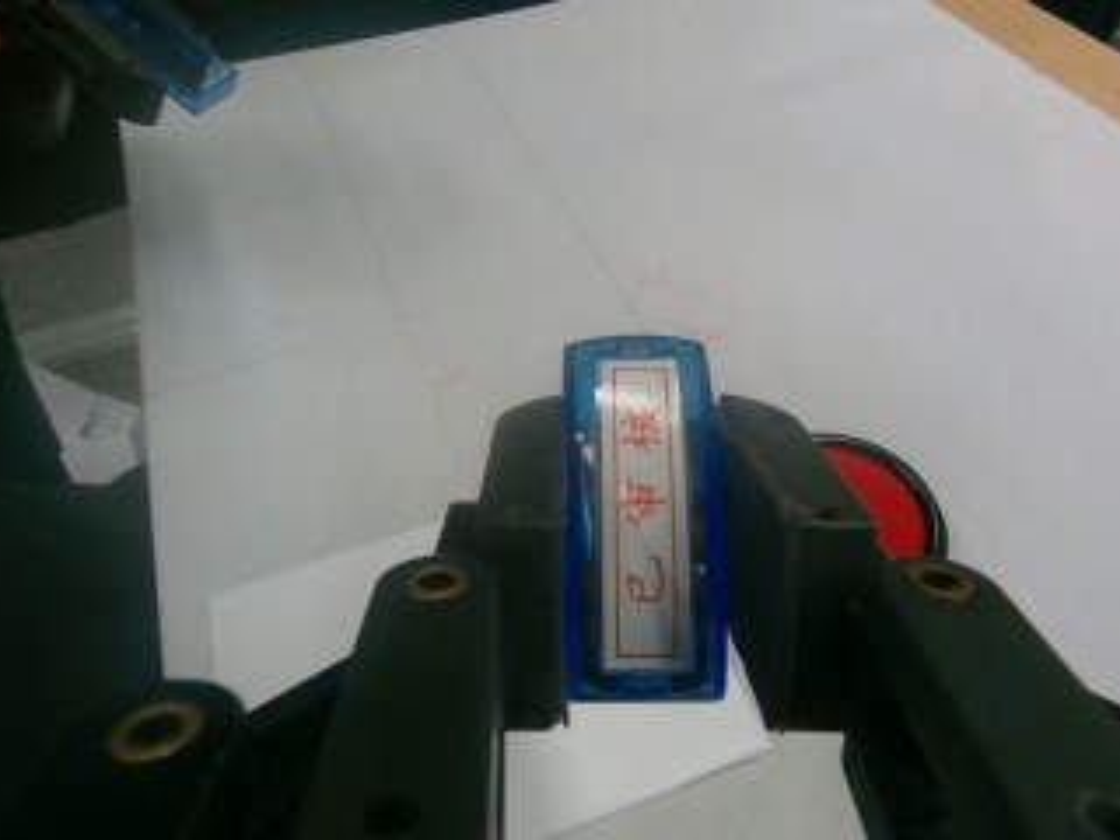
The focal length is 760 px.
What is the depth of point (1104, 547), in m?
0.252
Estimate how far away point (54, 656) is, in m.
0.250
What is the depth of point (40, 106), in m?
0.336
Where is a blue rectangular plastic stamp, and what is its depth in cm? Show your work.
Location: (649, 596)
Edges: (643, 337), (648, 697)
Apparent span = sqrt((648 - 643)**2 + (697 - 337)**2) = 360 px
Physical span ~ 4.4 cm
Depth = focal length * physical span / apparent span = 760 * 4.4 / 360 = 9.3 cm
